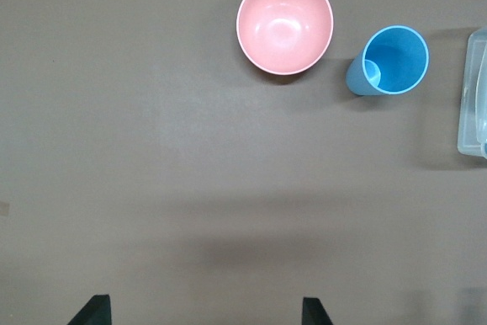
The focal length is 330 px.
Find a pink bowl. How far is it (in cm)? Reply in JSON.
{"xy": [285, 18], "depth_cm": 48.6}
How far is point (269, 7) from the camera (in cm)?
47.8
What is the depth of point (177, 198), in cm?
54.0
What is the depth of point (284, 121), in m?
0.521
